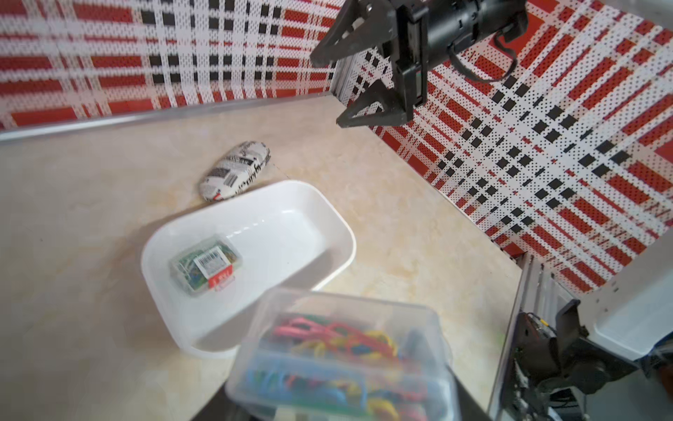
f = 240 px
Distance to the point at <137, 183> exceeds distance to the point at <384, 98> by how much? Roughly is fine. Tell me briefly.

About 7 cm further away.

Could you estimate how far the point at <283, 146> is from the camera? Roughly is fine. Tell me briefly.

Somewhere near 52 cm.

Need to know how much deeper the point at <253, 289> is than the point at <131, 361>. Roughly is fine. Tell me briefly.

By about 8 cm.

How far off is the point at <69, 91> from whoever took this picture? Roughly is fine. Tell me briefly.

Roughly 39 cm from the viewpoint.

